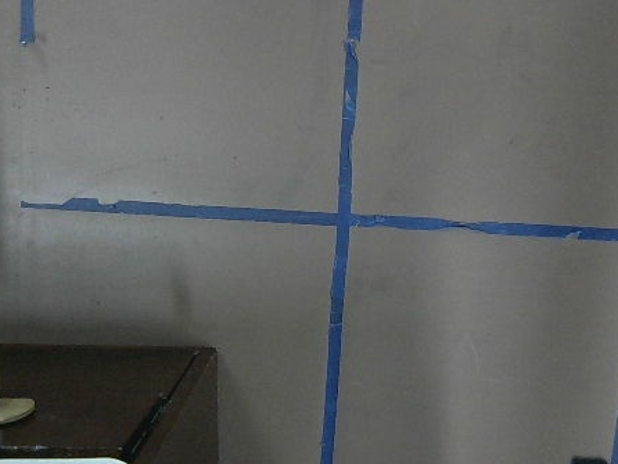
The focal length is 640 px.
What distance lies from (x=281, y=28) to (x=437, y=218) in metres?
0.185

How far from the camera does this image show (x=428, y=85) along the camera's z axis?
0.484 m

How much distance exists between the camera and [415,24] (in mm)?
478

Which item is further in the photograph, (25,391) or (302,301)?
(302,301)

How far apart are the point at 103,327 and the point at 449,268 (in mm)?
279

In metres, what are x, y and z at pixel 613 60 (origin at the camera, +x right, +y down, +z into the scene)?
(0.226, -0.128, 0.478)

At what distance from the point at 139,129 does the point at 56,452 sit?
9.96 inches

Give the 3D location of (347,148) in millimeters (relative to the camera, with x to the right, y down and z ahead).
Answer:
(29, -63, 492)

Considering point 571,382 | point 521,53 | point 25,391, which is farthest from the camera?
point 571,382

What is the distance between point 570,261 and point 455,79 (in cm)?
16.7

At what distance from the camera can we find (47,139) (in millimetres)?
497

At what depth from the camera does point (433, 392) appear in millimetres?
517

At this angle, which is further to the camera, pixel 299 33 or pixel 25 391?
pixel 299 33

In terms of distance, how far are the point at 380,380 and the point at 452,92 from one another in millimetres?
232

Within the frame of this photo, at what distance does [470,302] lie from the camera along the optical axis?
1.659 ft

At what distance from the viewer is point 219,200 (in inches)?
19.69

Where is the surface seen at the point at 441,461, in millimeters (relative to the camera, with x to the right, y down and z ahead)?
(109, 189, 524)

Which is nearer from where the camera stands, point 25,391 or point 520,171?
point 25,391

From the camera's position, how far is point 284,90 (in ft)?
1.600

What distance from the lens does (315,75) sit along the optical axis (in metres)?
0.485

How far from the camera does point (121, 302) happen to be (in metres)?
0.513

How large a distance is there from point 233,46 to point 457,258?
0.772 feet

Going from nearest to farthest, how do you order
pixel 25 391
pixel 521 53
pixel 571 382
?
pixel 25 391
pixel 521 53
pixel 571 382
